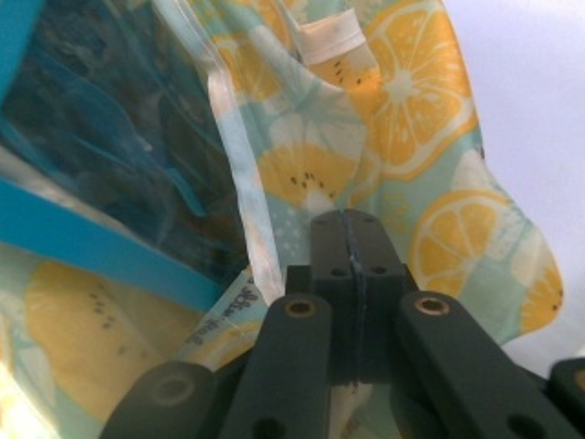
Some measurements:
The real-world distance between the spot at x=520, y=154 and the spot at x=339, y=247 is approximately 138 millimetres.
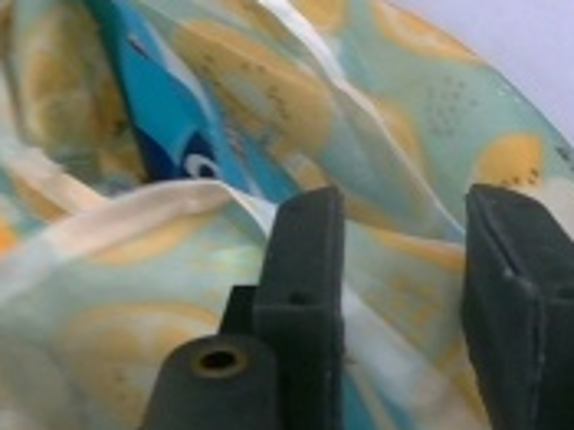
The real-world distance between the spot at x=336, y=109 and the spot at x=218, y=159 is approximately 35 millimetres.
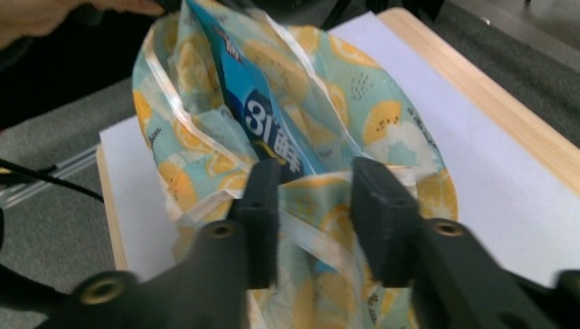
The real-world distance between the spot at x=40, y=248 and the spot at x=156, y=187 is approximately 1094 millimetres.
